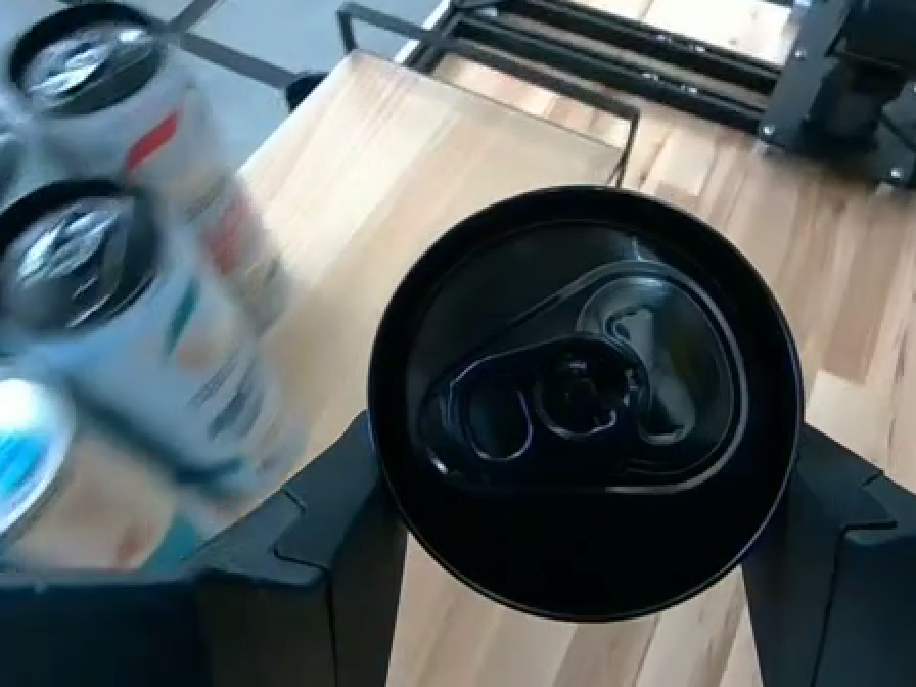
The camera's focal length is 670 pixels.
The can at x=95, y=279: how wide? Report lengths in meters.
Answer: Just about 0.055 m.
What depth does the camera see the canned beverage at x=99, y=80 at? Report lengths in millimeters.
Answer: The canned beverage at x=99, y=80 sits about 216 mm away.
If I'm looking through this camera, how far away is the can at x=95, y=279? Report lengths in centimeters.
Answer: Approximately 17.8 cm.
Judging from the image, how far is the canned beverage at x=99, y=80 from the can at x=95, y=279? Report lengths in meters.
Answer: I'd say 0.081 m.
